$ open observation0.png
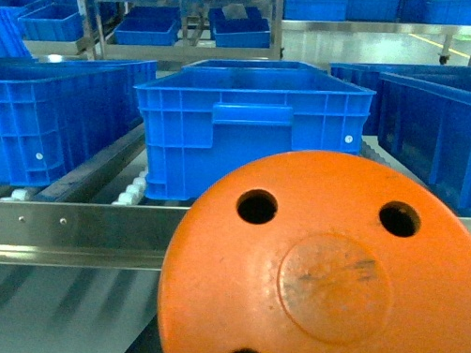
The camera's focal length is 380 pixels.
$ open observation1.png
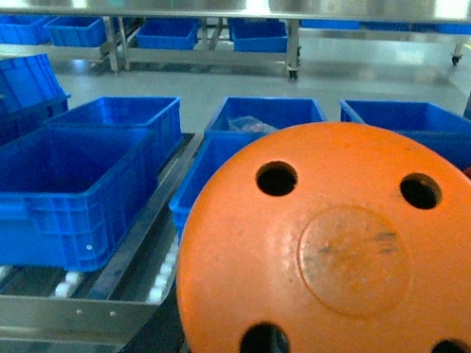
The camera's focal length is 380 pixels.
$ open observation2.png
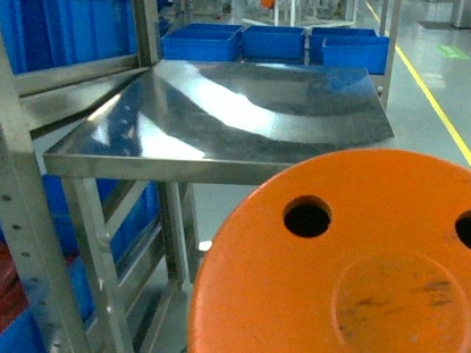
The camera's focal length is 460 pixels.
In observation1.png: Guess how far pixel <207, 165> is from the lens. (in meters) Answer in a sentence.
I'd estimate 0.903m.

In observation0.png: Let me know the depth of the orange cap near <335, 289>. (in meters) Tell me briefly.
Roughly 0.072m from the viewpoint.

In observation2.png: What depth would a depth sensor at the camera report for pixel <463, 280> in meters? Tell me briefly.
Depth: 0.069m.

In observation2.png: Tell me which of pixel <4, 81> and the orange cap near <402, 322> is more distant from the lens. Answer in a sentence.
It would be pixel <4, 81>.

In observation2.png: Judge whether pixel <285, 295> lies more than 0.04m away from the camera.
yes

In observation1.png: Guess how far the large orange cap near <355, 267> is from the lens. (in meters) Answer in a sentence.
The large orange cap near <355, 267> sits about 0.074m away.

